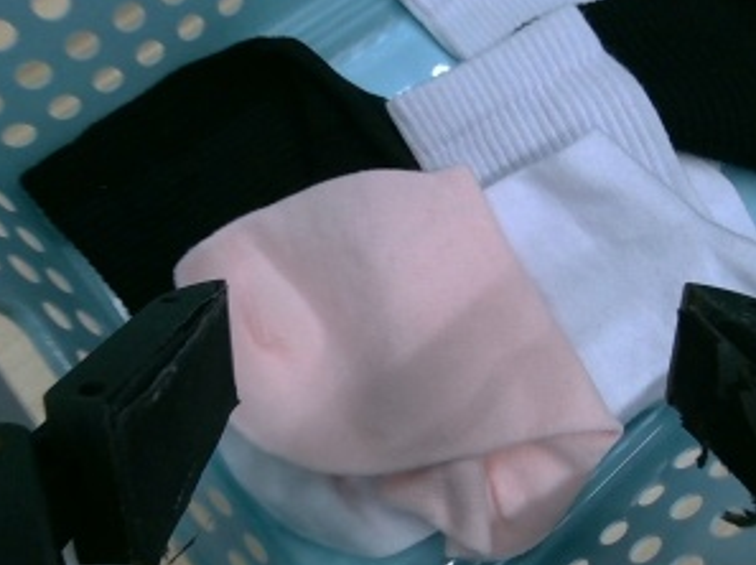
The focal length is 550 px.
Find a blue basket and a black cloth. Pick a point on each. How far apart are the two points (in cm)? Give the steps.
Blue basket: at (6, 59), depth ≈ 14.0 cm
Black cloth: at (253, 125), depth ≈ 17.9 cm
Offset across the image ≈ 5.3 cm
Depth offset = 17.9 - 14.0 = 3.9 cm
Distance = sqrt(offset across the image^2 + depth offset^2) = sqrt(5.3^2 + 3.9^2) = 6.6 cm
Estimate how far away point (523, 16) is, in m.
0.20
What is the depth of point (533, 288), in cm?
15.4
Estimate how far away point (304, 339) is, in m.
0.16
